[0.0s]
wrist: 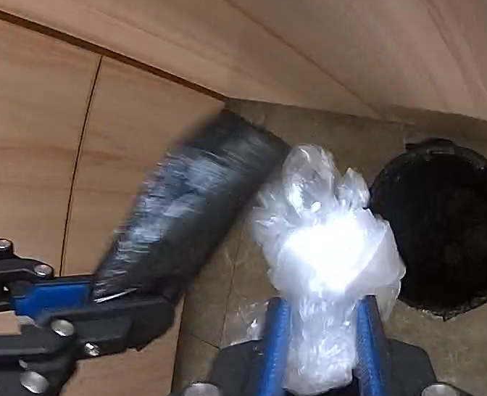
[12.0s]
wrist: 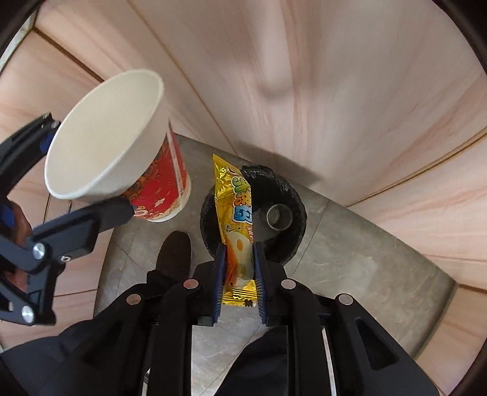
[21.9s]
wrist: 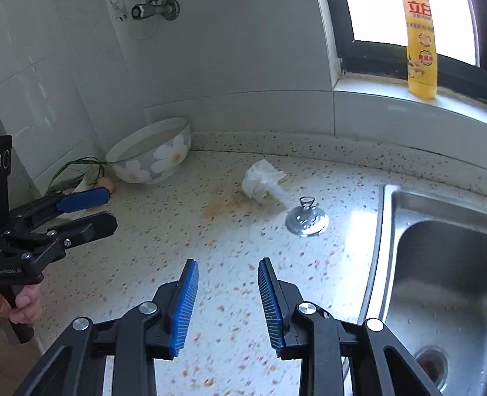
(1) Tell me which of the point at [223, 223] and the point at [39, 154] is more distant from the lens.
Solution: It would be the point at [39, 154].
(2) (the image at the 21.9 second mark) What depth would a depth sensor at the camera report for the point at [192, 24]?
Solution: Somewhere near 339 mm.
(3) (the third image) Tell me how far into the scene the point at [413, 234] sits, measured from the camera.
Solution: Depth: 269 mm.
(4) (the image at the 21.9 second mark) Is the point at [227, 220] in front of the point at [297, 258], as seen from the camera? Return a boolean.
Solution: false
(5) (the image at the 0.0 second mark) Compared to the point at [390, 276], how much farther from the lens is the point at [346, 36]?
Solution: About 223 mm further away.
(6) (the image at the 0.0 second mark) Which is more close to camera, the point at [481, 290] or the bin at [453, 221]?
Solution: the point at [481, 290]
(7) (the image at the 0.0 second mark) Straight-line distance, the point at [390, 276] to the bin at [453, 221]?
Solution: Somewhere around 529 mm.
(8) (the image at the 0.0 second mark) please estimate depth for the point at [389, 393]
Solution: The depth is 76 mm.
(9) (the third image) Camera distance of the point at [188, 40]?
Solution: About 370 mm from the camera.
